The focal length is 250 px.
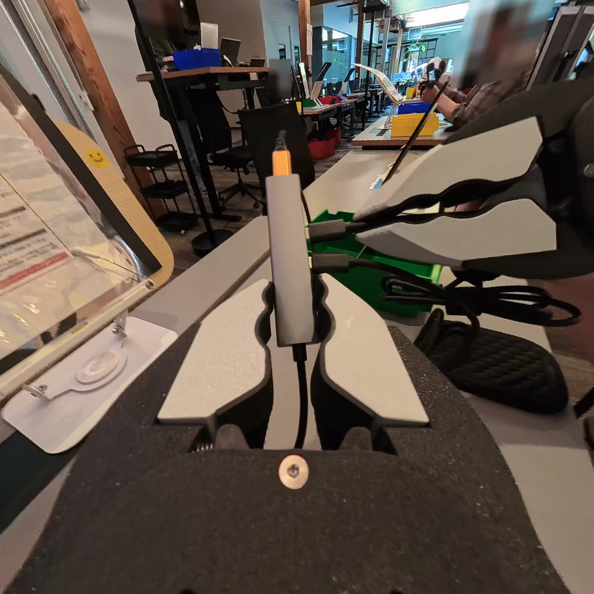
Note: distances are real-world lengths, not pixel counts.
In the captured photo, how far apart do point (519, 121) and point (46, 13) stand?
3.293m

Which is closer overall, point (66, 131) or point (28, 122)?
point (28, 122)

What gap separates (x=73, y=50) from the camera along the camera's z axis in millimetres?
1960

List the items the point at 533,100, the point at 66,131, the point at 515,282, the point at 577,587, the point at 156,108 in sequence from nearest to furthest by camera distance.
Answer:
the point at 533,100, the point at 577,587, the point at 66,131, the point at 515,282, the point at 156,108

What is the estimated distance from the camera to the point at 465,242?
0.411 feet

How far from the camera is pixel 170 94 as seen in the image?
2061 millimetres

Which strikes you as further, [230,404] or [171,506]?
[230,404]

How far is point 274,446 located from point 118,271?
31.9 cm

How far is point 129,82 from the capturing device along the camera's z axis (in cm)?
402.1

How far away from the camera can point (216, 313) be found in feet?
0.324

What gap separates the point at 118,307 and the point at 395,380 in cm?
37.4

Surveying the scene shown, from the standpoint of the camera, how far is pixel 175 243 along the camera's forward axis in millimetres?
2365

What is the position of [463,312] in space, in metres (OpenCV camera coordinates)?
(0.113, 0.011, 0.168)

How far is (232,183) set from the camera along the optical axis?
3.650 metres

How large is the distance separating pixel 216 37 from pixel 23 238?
237.3cm

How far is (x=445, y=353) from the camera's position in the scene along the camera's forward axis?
0.386 meters

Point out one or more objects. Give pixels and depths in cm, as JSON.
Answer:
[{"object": "slim grey hub", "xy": [287, 238], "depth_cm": 13.6}, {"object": "tilted sign stand", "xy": [106, 205], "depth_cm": 34.6}, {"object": "green bin", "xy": [369, 282], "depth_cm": 46.0}]

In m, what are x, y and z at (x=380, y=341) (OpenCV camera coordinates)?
(0.029, 0.015, 0.087)
